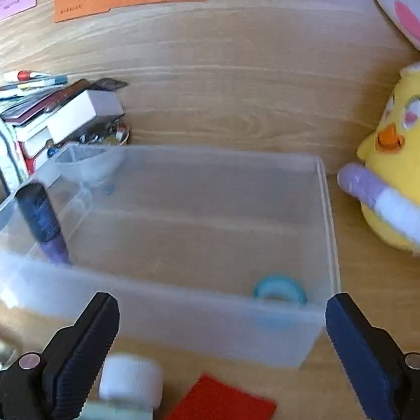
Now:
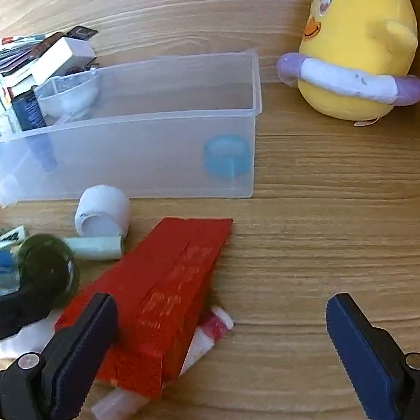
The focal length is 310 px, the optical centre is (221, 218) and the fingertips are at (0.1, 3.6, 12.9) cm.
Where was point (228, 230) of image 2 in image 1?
[269, 418]
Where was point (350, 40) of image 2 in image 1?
out of view
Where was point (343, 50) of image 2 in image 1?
out of view
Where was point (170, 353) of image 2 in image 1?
out of view
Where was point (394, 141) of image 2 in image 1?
out of view
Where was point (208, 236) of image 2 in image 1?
out of view
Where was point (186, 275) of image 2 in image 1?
out of view
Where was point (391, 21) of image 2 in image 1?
out of view
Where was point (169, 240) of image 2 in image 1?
out of view
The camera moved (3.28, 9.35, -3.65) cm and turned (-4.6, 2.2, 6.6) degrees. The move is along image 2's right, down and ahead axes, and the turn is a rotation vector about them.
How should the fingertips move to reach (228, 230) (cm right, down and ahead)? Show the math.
Same point in image 1: (269, 418)
Lens distortion: too large to triangulate
Depth ≈ 20.3 cm
Right of the camera = (x - centre x) * depth / focal length = (228 - 221) * 20.3 / 310 = 0.5 cm
Down from the camera = (y - centre y) * depth / focal length = (230 - 218) * 20.3 / 310 = 0.8 cm
Offset = (right, down, depth) - fingertips = (0.5, 0.8, 20.3) - (0.1, 3.6, 12.9) = (0.4, -2.8, 7.4) cm
Between the fingers? no
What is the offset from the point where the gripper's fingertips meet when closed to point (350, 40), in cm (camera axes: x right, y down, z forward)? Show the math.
Same point in image 1: out of view, so can't triangulate
Depth ≈ 22.8 cm
Right of the camera ≈ 11.6 cm
Down from the camera ≈ -15.9 cm
Offset = (right, down, depth) - fingertips = (11.6, -15.9, 22.8) - (0.1, 3.6, 12.9) = (11.5, -19.5, 9.9) cm
Between the fingers? no
